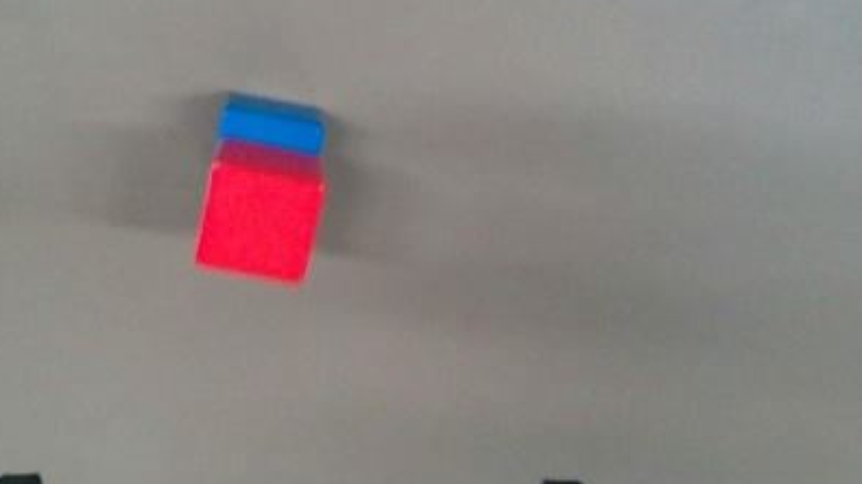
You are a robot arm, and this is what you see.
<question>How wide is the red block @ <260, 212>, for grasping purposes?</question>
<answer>5.0cm.</answer>
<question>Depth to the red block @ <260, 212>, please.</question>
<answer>37.2cm.</answer>
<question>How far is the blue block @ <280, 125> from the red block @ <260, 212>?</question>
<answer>5.7cm.</answer>
